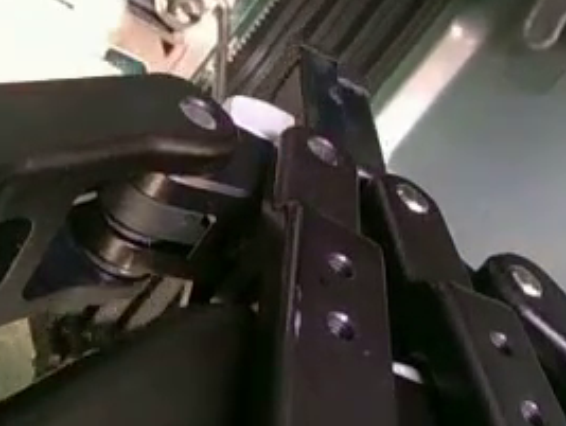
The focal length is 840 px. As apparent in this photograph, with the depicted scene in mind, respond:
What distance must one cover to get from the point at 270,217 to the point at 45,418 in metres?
0.042

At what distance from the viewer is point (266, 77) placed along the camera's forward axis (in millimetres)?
189

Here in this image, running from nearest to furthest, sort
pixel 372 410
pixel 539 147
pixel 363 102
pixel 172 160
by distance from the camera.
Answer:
pixel 372 410
pixel 172 160
pixel 363 102
pixel 539 147

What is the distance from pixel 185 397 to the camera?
75 mm

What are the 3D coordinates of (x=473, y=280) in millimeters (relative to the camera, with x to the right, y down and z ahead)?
(27, 9, 118)

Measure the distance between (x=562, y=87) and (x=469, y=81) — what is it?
0.083ft

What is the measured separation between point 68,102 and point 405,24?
112 millimetres

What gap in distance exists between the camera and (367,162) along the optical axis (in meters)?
0.130

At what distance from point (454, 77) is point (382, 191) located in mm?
93

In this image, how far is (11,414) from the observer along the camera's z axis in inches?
2.59

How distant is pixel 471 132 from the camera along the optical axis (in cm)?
19.8

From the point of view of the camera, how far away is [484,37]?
20.2 cm

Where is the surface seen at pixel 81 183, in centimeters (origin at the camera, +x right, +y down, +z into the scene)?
(-2.2, -0.3, 9.4)

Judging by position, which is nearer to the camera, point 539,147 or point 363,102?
point 363,102

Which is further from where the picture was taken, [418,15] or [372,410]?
[418,15]

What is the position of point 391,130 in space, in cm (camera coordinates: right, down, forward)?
(2.8, -2.1, 21.2)

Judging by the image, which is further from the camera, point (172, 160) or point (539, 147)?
point (539, 147)

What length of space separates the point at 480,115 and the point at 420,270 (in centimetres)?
10.0

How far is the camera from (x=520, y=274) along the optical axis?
118 mm

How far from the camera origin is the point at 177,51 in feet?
0.555

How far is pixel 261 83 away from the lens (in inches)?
7.44

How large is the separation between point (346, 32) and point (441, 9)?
24mm

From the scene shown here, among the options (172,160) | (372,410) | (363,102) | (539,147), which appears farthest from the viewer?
(539,147)
